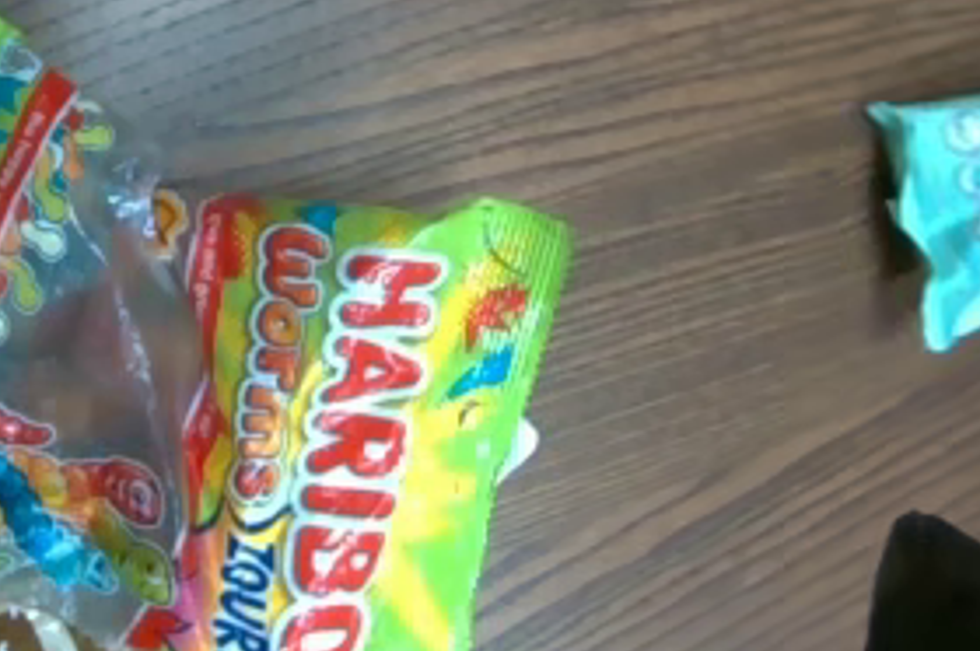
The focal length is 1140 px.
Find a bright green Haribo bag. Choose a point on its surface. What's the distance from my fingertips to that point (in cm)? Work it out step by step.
Where the fingertips would meet: pixel (328, 578), depth ≈ 9.5 cm
Bright green Haribo bag: pixel (169, 463), depth ≈ 26.7 cm
Ahead = object depth − fingertip depth = 26.7 − 9.5 = 17.2 cm
Right of the fingertips ≈ -3.9 cm
Down from the fingertips ≈ 3.4 cm
Total distance = √(ahead² + right² + down²) = √(17.2² + (-3.9)² + 3.4²) = 18.0 cm
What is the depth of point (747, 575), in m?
0.403
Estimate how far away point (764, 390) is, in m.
0.394
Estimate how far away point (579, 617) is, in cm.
38.7
